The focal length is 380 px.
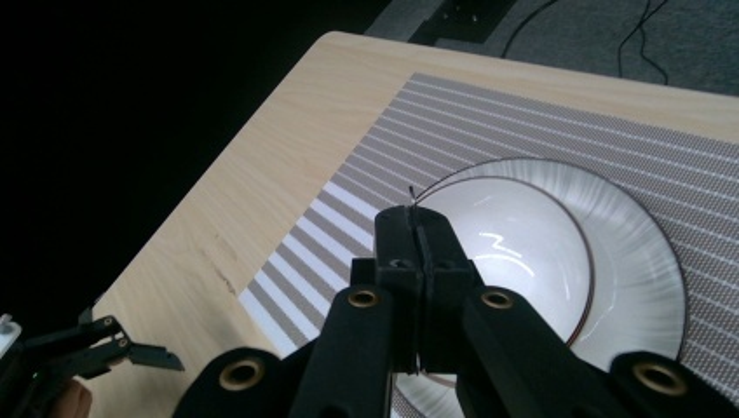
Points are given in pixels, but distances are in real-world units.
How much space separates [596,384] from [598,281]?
0.206 meters

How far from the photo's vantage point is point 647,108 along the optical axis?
268 millimetres

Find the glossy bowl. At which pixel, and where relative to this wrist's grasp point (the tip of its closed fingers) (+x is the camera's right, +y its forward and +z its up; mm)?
(523, 253), offset (77, 96, -18)

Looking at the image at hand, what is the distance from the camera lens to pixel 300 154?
1.430 feet

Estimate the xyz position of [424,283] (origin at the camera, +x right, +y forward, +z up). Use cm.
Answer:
(1.1, 7.9, -1.5)

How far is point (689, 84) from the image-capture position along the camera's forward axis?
92.1 cm

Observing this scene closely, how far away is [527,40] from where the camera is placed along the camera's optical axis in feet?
4.026

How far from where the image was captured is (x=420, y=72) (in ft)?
1.320

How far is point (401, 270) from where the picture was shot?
7.8 centimetres

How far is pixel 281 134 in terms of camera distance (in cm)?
47.2

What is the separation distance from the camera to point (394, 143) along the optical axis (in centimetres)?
37.0

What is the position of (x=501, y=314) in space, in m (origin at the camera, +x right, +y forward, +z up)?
(0.023, 0.066, -0.018)

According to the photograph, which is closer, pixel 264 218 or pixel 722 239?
pixel 722 239

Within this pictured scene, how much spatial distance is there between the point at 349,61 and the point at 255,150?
16.4 cm

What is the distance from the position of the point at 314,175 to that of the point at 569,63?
3.410 feet

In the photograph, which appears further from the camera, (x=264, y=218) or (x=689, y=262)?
(x=264, y=218)

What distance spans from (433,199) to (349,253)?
0.126 meters

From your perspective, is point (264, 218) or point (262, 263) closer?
point (262, 263)
